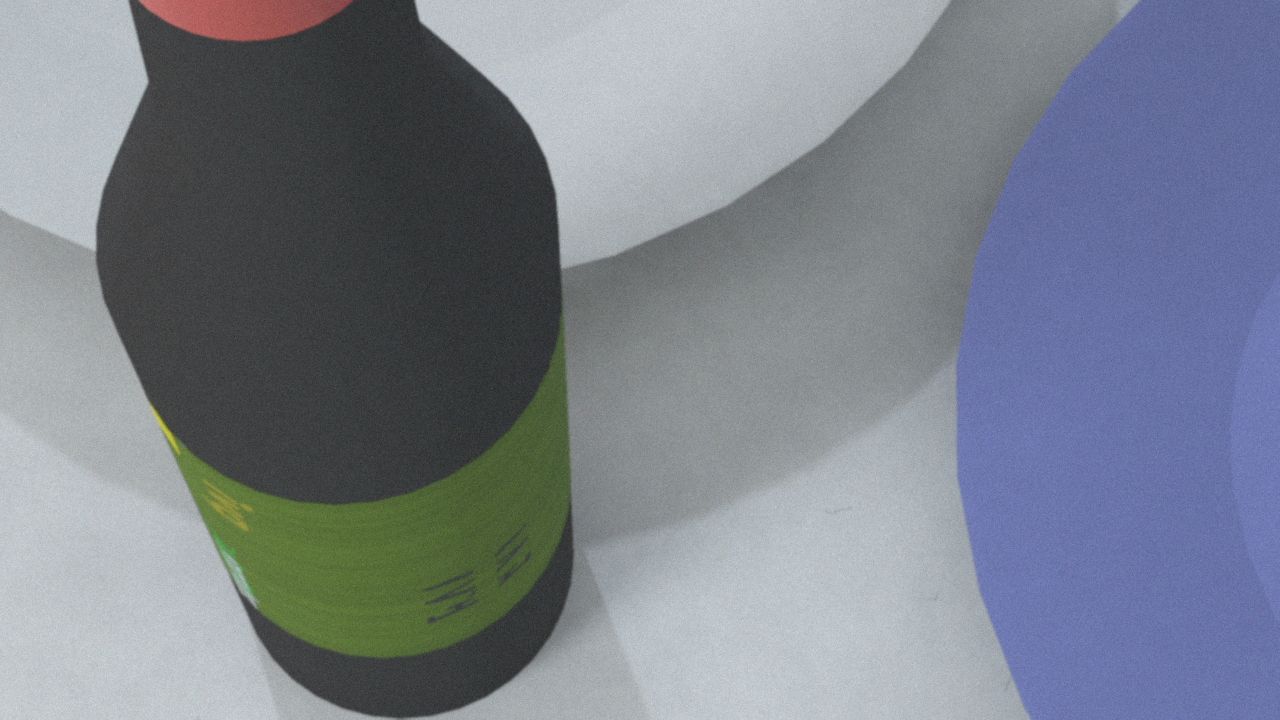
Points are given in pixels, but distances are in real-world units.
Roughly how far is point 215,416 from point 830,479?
170 millimetres

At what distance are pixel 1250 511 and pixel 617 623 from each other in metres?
0.12

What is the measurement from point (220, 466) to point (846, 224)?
0.18 meters

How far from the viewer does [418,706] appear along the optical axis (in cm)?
44.3

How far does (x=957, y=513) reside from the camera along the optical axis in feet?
1.53

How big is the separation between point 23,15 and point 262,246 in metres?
0.21

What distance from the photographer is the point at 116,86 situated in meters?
0.49

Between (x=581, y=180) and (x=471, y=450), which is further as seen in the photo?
(x=581, y=180)

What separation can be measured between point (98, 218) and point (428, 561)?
7.4 cm

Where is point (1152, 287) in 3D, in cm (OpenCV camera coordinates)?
(9.4, -1.3, 47.1)

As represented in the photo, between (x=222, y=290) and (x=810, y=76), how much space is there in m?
0.20

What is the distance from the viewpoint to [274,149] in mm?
279

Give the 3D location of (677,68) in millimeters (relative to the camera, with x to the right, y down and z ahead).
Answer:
(7, -55, 487)

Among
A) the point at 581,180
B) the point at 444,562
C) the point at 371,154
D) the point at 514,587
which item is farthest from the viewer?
the point at 581,180

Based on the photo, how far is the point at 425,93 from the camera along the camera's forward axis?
11.56 inches

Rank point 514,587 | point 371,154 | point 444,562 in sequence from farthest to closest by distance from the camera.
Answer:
point 514,587, point 444,562, point 371,154

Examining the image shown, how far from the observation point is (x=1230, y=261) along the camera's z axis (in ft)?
1.56

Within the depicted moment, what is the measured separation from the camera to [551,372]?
35.5 cm

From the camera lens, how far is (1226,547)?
1.502 feet

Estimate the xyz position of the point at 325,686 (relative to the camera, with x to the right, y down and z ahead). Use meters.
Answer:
(-0.054, 0.056, 0.440)

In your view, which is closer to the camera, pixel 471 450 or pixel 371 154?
pixel 371 154

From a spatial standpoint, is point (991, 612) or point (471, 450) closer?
point (471, 450)

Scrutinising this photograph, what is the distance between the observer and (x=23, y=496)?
465 millimetres
